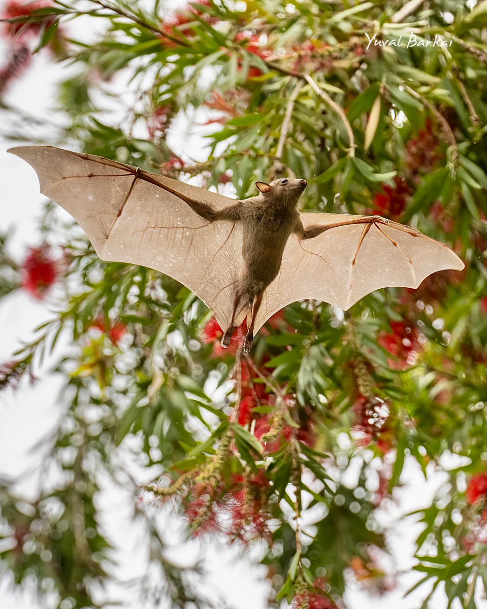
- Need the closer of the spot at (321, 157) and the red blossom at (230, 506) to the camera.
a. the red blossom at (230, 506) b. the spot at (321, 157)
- a
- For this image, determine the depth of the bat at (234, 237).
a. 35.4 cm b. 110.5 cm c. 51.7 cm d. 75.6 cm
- b
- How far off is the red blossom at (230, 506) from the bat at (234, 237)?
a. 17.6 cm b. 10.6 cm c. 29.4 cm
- c
